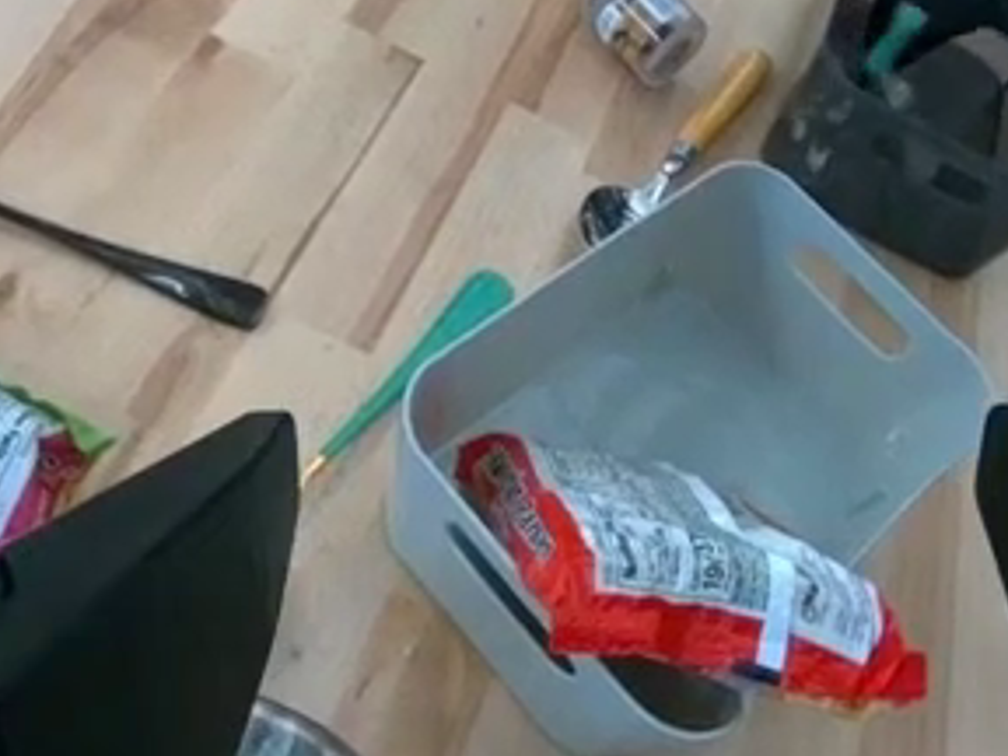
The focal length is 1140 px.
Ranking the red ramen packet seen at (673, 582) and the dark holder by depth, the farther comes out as the dark holder.
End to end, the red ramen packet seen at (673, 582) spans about 11.4 centimetres.
